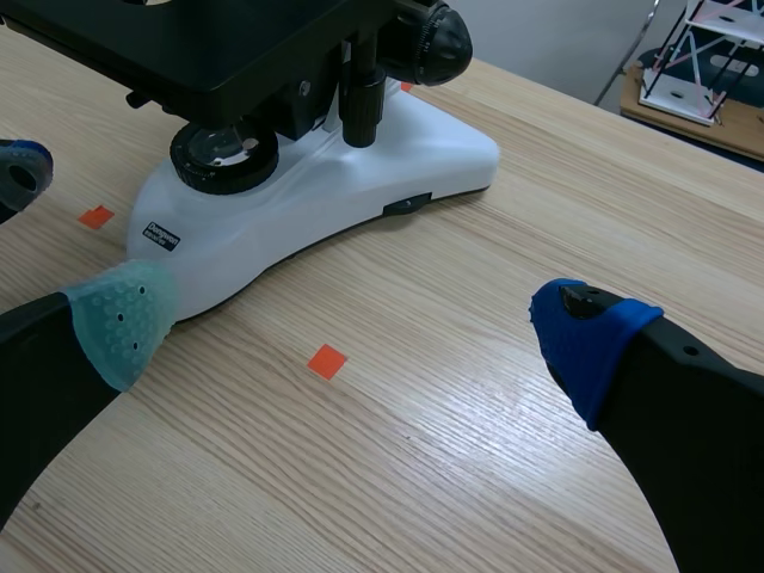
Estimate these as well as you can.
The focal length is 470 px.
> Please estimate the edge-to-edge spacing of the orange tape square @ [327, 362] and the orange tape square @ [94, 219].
approximately 197 millimetres
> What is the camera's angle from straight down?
approximately 33°
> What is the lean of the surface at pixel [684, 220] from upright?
approximately 90°
